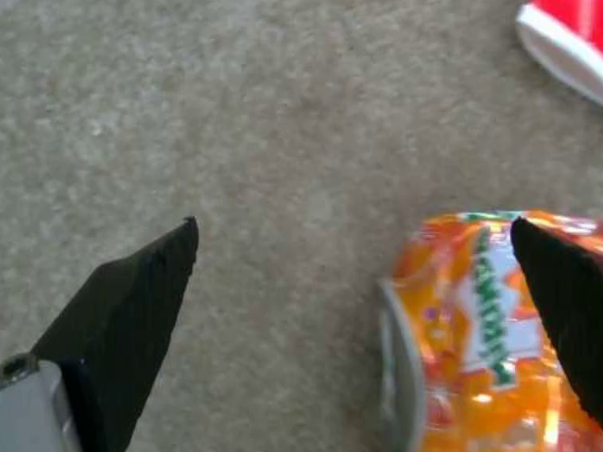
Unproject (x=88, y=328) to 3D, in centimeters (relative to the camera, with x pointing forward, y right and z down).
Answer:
(7.9, -4.2, 1.5)

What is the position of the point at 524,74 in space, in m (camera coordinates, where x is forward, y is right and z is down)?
(0.184, 0.111, -0.056)

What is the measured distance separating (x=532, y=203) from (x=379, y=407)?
10.1cm

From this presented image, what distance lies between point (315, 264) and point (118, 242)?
8.5cm

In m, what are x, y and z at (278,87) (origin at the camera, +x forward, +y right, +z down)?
(0.183, -0.011, -0.049)

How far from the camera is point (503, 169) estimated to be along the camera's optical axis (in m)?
0.174

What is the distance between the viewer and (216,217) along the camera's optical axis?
0.563 ft

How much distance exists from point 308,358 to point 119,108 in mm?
121

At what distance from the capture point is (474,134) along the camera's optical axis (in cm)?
17.7

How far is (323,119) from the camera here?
0.588 feet

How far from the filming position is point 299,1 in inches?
7.54

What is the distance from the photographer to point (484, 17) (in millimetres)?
188

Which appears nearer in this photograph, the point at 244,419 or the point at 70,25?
the point at 244,419

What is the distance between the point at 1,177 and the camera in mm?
177

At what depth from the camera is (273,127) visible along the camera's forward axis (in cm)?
17.9

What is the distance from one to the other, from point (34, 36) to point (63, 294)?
0.096m

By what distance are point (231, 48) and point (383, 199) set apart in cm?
9.0

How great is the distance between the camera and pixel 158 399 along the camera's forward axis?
0.158 metres
